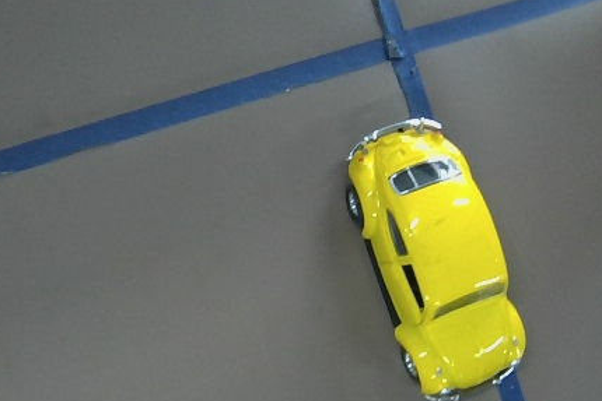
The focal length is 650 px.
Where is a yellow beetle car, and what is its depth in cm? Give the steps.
Position in the image: (416, 203)
Endpoints: (388, 127), (481, 385)
Span in the image = sqrt((481 - 388)**2 + (385 - 127)**2) = 274 px
Actual span ~ 11.0 cm
Depth = focal length * actual span / span in the image = 650 * 11.0 / 274 = 26.1 cm
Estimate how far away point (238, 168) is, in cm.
26.4
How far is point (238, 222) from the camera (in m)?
0.264
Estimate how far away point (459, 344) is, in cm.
25.0
